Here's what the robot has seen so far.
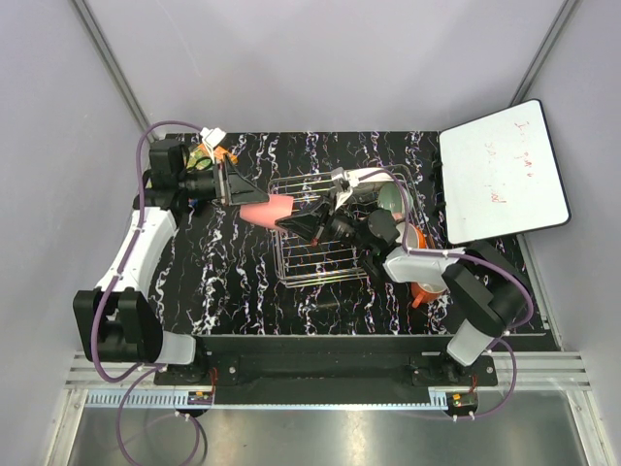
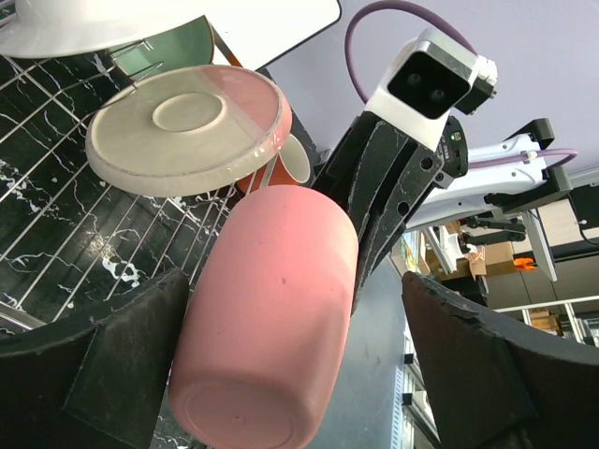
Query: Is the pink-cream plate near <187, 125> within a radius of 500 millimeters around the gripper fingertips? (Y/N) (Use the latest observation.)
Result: Y
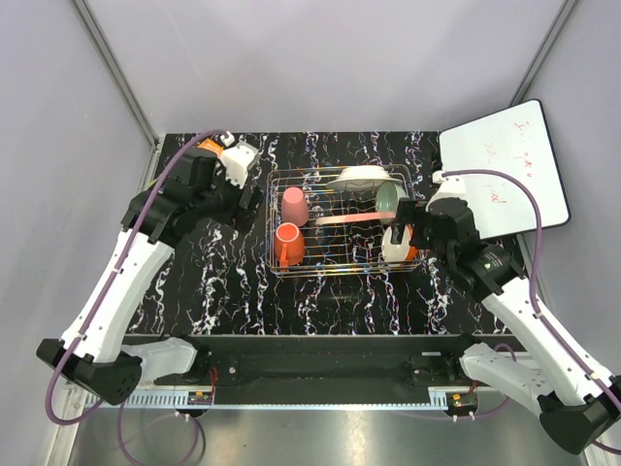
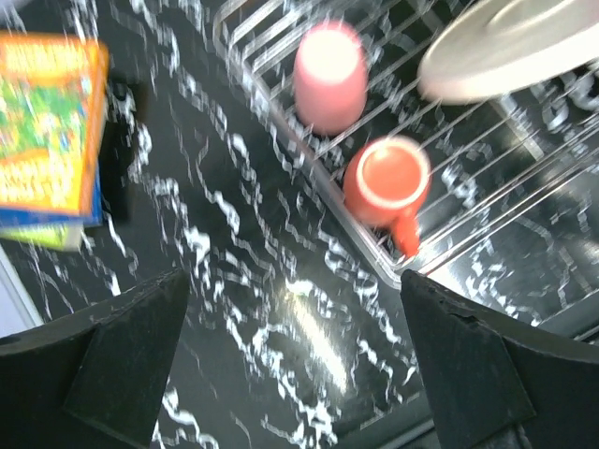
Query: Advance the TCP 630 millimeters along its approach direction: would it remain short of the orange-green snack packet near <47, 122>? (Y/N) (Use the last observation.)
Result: N
